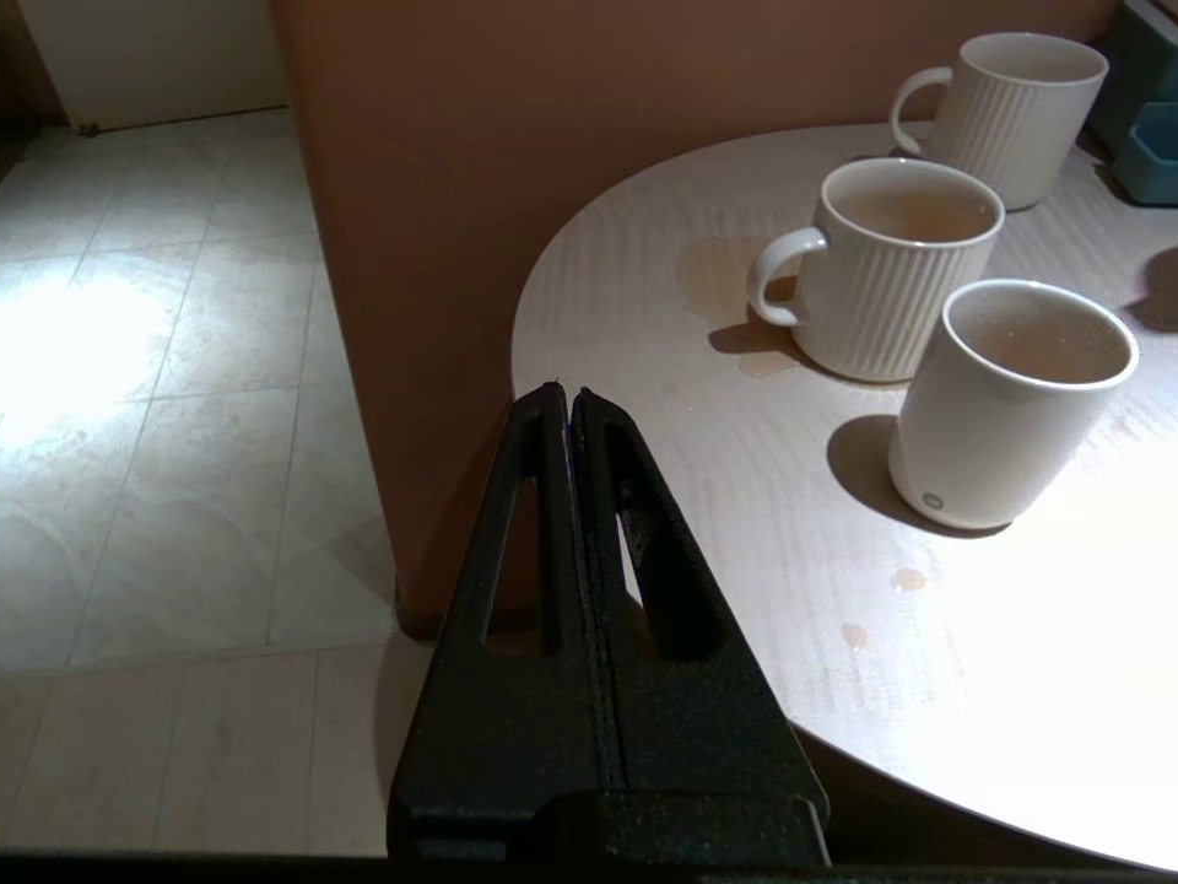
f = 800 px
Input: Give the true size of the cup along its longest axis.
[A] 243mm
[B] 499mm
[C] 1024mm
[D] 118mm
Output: D
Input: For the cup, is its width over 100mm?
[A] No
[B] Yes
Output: A
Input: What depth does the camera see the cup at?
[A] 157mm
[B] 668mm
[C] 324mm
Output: C
